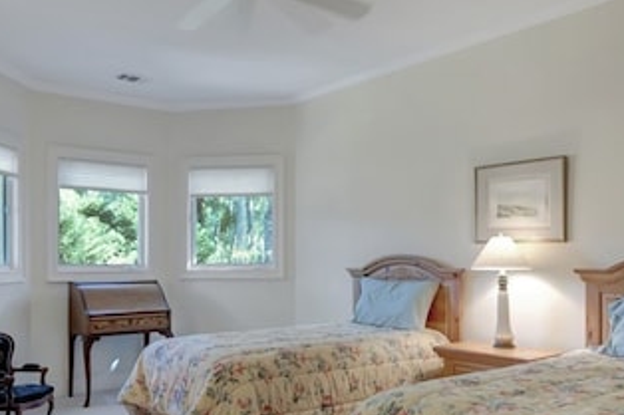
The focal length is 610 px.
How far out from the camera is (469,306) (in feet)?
15.1

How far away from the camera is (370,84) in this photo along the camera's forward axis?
18.1 ft

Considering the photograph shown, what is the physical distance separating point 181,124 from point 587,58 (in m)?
3.74

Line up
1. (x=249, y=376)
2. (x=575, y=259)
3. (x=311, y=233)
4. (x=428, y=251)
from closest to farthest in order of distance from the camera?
(x=249, y=376) → (x=575, y=259) → (x=428, y=251) → (x=311, y=233)

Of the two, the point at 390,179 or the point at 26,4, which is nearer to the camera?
the point at 26,4

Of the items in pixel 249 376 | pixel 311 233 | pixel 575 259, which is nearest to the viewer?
pixel 249 376

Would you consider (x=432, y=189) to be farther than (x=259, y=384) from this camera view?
Yes

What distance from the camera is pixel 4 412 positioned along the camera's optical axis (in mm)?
4337

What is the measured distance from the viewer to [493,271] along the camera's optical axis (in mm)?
4433

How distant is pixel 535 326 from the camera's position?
165 inches

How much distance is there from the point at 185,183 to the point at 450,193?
2705mm

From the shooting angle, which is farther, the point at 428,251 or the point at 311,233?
the point at 311,233

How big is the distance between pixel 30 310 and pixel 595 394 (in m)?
4.54

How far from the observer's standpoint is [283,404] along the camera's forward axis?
3.49 meters

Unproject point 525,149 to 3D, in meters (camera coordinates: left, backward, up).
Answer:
(-1.46, -4.38, 0.38)

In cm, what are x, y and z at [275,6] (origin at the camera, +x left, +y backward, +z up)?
(25, -398, 126)

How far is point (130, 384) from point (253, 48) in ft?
8.62

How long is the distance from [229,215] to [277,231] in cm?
54

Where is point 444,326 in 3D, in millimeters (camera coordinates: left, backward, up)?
(-1001, -4679, -925)

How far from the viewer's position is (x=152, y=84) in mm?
5529

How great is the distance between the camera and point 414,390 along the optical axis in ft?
8.30

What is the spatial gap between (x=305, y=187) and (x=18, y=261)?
8.94 feet

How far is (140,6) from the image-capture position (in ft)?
12.8
